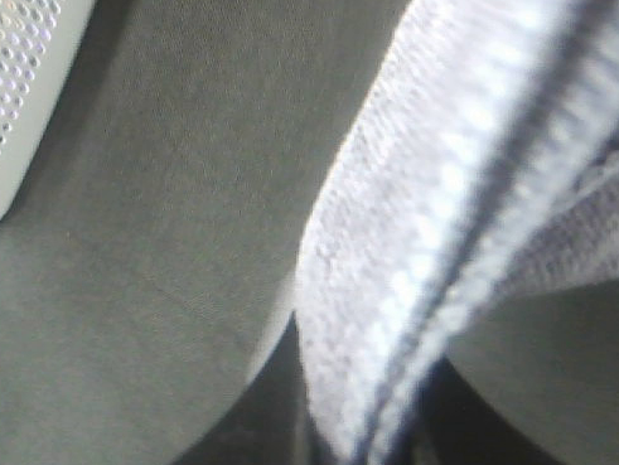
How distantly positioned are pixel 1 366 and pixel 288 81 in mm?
289

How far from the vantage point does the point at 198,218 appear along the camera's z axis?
1.267 ft

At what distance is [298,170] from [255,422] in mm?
273

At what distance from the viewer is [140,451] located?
397 millimetres

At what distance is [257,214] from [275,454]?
292mm

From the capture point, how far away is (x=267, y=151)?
359 millimetres

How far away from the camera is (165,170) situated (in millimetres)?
403

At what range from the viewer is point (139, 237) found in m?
0.412

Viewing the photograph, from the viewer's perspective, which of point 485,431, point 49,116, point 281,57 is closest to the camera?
point 485,431

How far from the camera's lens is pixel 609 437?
271mm

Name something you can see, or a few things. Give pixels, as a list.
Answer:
- towel [496,174]

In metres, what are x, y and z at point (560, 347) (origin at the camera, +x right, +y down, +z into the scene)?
(0.112, 0.051, 0.282)

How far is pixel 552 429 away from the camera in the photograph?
0.282 meters

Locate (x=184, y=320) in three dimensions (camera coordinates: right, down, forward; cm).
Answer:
(-7.4, 5.2, 38.7)

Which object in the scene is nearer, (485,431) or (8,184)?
(485,431)

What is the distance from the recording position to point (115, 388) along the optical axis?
41.3 cm

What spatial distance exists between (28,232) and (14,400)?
114 millimetres

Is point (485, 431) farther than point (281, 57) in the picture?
No
